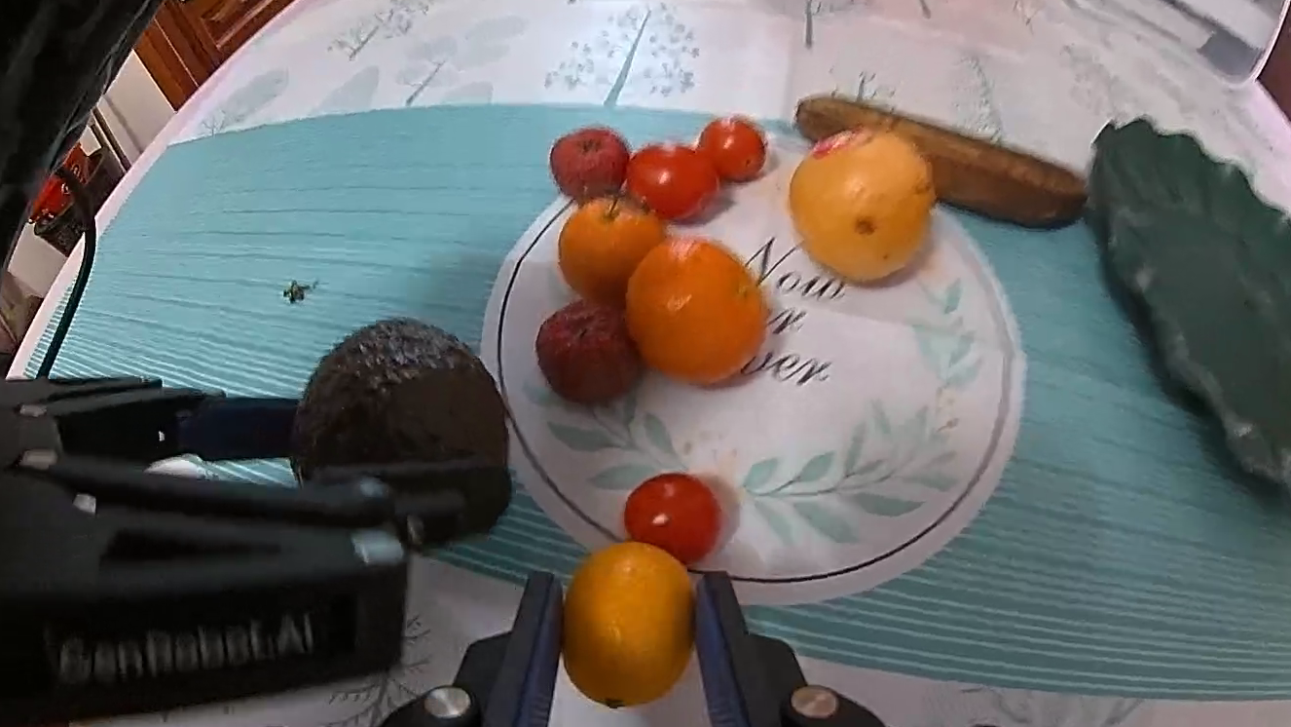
> To be placed on the plate seen at [866, 434], does the small smooth orange fruit seen at [692, 301] have to go down or up in the frame?
down
> Does the width of the small smooth orange fruit seen at [692, 301] fall short of 2 centimeters? Yes or no?
no
> Right or left: which way would the plate seen at [866, 434] need to move to be horizontally centred in the frame?
left
